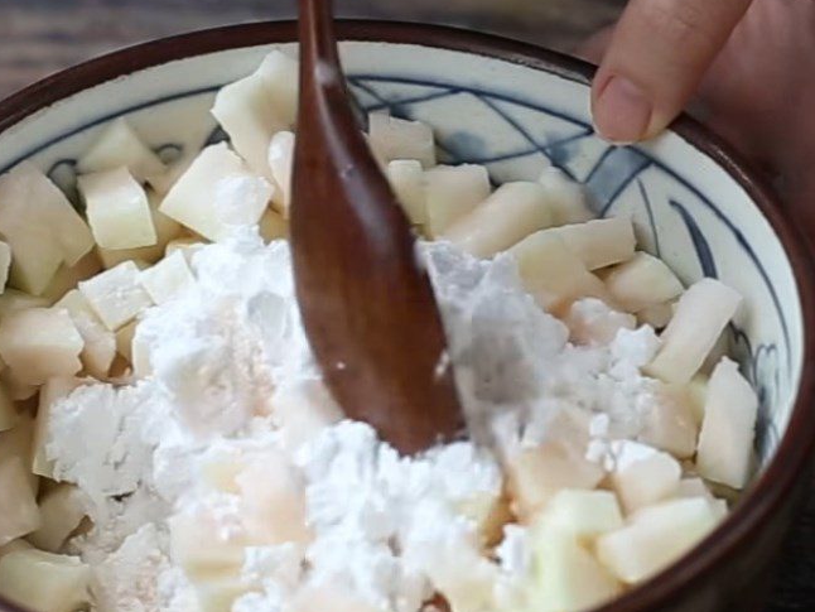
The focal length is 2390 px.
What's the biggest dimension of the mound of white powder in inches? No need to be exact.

4 inches

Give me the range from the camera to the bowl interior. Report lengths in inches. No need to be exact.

18 inches

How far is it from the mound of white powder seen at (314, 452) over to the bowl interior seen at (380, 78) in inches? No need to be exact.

4 inches

